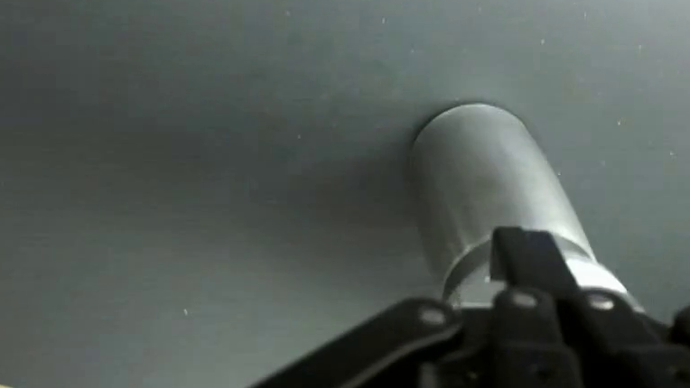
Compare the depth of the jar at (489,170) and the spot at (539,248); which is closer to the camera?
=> spot at (539,248)
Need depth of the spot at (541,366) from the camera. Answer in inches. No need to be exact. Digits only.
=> 4
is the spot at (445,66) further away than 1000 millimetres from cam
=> no
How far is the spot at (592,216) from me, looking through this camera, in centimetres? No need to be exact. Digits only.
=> 51
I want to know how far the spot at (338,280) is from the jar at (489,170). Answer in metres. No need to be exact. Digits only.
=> 0.21
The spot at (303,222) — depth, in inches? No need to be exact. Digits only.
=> 20
